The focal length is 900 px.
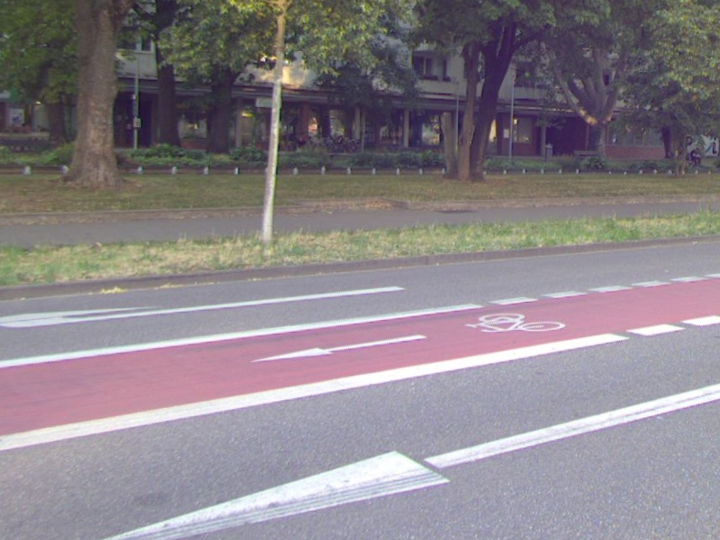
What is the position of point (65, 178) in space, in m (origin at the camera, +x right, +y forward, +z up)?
(-5.66, 18.96, 1.78)

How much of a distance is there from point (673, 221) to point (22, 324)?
41.6 ft

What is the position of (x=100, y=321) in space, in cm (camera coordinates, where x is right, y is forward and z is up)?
(-220, 849, -39)

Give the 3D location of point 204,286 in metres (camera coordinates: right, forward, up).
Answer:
(-1.66, 10.48, -0.15)

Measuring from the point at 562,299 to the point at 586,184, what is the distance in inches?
591

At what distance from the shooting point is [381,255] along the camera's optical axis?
12.1m

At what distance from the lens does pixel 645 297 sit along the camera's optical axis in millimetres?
8979

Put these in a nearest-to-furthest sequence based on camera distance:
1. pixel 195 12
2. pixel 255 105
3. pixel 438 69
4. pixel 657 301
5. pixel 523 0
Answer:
pixel 657 301 < pixel 195 12 < pixel 523 0 < pixel 255 105 < pixel 438 69

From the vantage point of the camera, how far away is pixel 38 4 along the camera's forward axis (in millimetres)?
18732

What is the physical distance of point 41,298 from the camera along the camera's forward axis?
32.0 ft

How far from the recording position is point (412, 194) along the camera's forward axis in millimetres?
20048

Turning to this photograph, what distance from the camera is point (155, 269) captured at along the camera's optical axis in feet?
35.8

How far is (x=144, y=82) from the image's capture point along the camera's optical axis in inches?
2063

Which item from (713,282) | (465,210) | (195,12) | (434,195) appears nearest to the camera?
(713,282)

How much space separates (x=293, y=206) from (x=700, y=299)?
10.1m

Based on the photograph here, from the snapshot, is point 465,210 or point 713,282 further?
point 465,210

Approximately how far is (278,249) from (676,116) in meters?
19.7

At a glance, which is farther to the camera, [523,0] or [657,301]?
[523,0]

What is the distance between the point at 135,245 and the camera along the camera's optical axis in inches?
508

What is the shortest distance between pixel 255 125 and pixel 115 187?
1605 inches

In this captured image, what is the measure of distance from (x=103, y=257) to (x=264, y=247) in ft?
6.62

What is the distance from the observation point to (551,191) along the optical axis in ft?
71.9

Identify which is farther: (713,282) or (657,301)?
(713,282)
